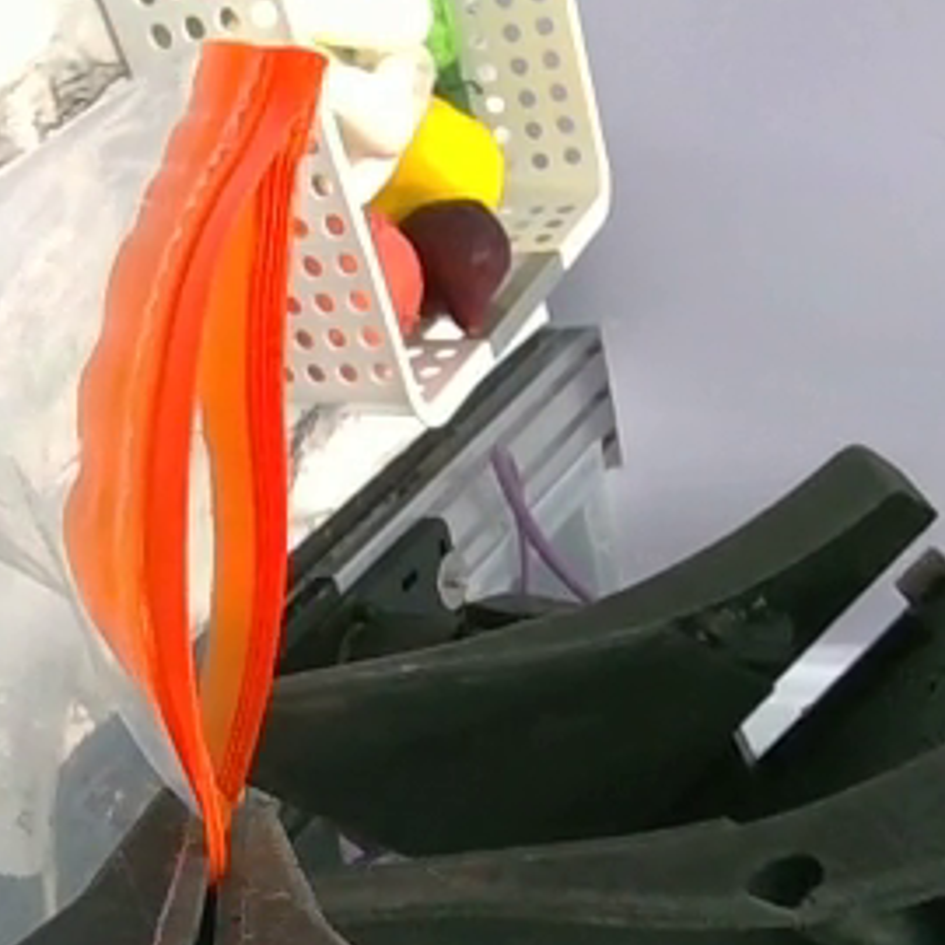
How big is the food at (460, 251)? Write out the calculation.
Real size ≈ 4.9 cm
Edges: (446, 206), (484, 322)
Size in pixels = √((484 − 446)² + (322 − 206)²) = 122 px
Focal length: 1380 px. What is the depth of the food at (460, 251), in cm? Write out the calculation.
Depth = focal length × real size ÷ size in pixels = 1380 × 4.9 ÷ 122 = 55.4 cm
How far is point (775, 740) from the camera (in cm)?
23.2
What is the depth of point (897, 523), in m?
0.213
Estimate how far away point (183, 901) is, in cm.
11.0
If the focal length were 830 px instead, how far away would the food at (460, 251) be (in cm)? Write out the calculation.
Depth = focal length × real size ÷ size in pixels = 830 × 4.9 ÷ 122 = 33.3 cm
